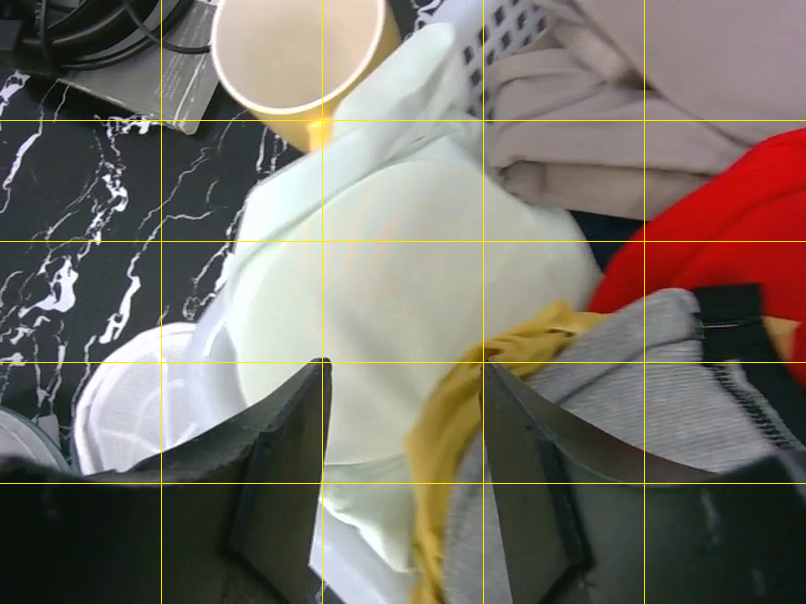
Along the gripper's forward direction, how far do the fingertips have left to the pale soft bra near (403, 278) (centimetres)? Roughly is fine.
5 centimeters.
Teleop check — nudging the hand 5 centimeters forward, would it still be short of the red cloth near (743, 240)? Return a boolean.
False
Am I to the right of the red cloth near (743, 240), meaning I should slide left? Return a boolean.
False
